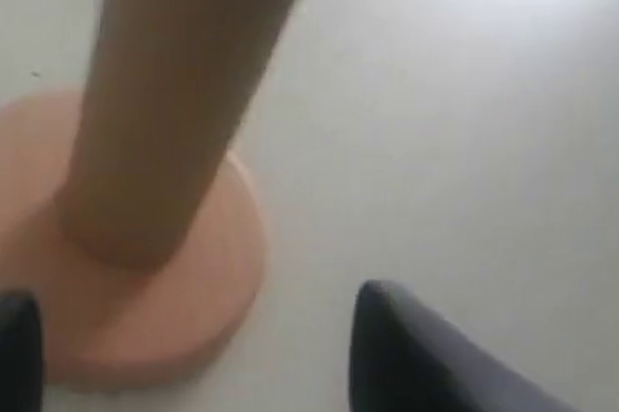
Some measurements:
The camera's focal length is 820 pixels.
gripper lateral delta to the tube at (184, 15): left: 0.005m
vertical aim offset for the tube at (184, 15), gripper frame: up: 0.036m
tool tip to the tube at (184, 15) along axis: 0.096m
